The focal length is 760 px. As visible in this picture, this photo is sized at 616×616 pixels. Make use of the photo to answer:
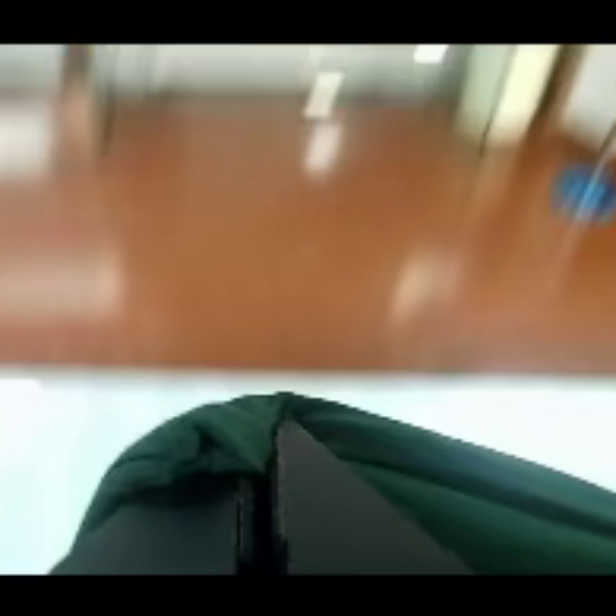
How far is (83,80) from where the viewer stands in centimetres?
151.0

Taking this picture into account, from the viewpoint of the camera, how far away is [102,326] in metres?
1.005

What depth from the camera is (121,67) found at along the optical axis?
154.5cm

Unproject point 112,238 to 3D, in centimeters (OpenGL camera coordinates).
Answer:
(-30.4, 10.8, -116.7)

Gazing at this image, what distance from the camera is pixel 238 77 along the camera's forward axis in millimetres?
1679

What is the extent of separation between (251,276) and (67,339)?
0.277m

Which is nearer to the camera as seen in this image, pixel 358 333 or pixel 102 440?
pixel 102 440

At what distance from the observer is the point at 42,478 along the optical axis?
0.798m

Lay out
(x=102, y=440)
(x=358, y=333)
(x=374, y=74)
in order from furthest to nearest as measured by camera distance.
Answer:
(x=374, y=74), (x=358, y=333), (x=102, y=440)

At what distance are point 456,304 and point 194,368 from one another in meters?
0.387

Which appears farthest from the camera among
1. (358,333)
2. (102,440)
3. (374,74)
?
(374,74)

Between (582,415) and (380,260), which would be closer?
(582,415)

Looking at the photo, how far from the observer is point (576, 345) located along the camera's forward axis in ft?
3.414

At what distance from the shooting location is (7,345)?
967mm

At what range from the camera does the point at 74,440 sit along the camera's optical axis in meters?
0.833

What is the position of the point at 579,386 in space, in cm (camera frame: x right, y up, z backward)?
(33.1, -9.7, -93.9)

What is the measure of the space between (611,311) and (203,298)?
581 mm

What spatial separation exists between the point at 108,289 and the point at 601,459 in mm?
673

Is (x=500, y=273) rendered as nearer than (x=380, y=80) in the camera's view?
Yes

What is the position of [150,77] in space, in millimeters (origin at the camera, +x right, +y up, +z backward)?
(-332, 486, -1592)

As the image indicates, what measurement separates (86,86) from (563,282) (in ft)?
3.229

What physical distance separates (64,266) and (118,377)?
277 millimetres

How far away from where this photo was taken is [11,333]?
38.77 inches
